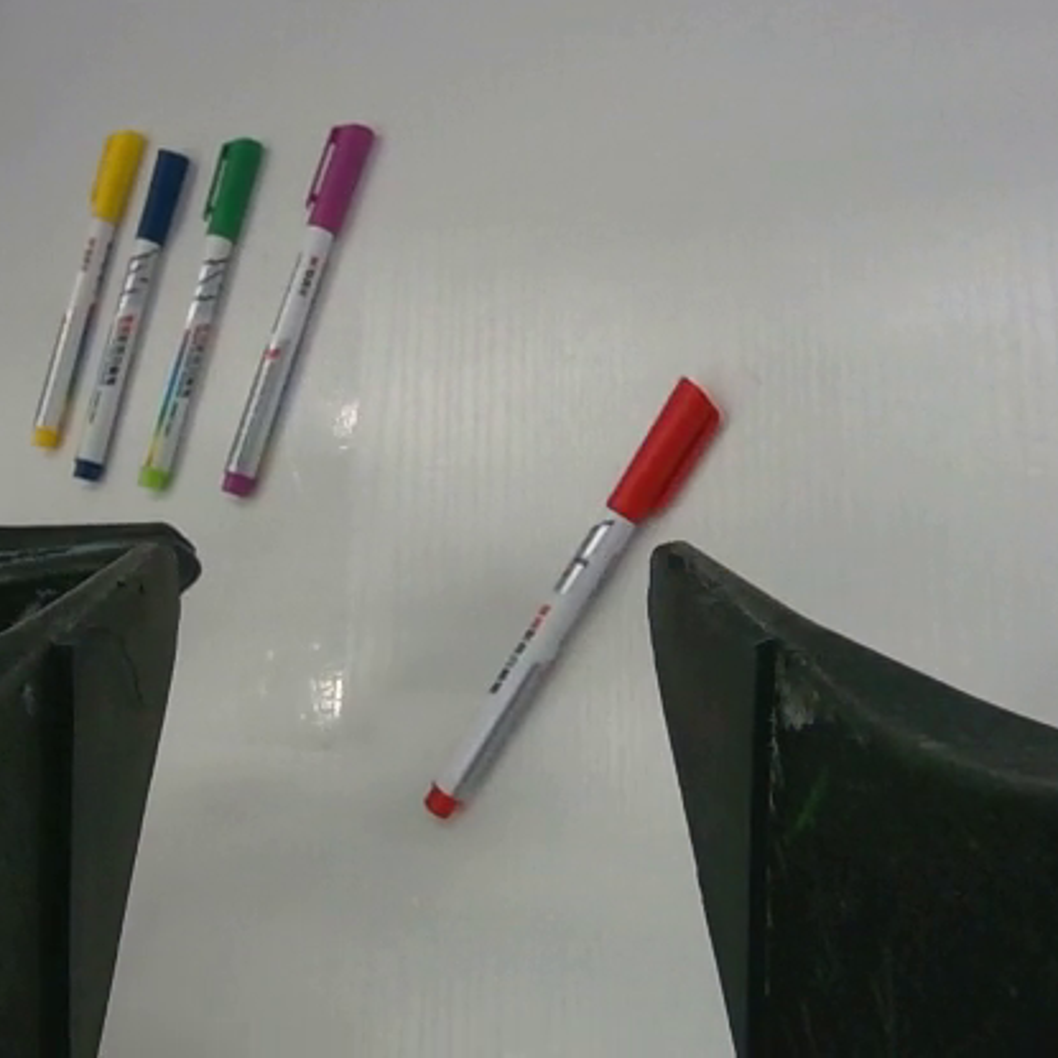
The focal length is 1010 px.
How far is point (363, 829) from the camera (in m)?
0.30
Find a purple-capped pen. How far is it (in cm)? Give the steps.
Position in the image: (347, 146)
Endpoints: (229, 493), (355, 126)
Size in the image = sqrt((355 - 229)^2 + (493 - 126)^2) = 388 px
Real size ≈ 14.0 cm
Depth = focal length * real size / size in the image = 1010 * 14.0 / 388 = 36.4 cm
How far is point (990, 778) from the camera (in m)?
0.06
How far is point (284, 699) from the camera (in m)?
0.33
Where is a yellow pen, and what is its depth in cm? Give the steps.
Position in the image: (123, 154)
Endpoints: (39, 445), (128, 132)
Size in the image = sqrt((128 - 39)^2 + (445 - 132)^2) = 325 px
Real size ≈ 14.0 cm
Depth = focal length * real size / size in the image = 1010 * 14.0 / 325 = 43.5 cm
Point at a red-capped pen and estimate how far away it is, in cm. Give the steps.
Position in the image: (689, 419)
Endpoints: (438, 817), (705, 394)
Size in the image = sqrt((705 - 438)^2 + (817 - 394)^2) = 500 px
Real size ≈ 14.1 cm
Depth = focal length * real size / size in the image = 1010 * 14.1 / 500 = 28.5 cm
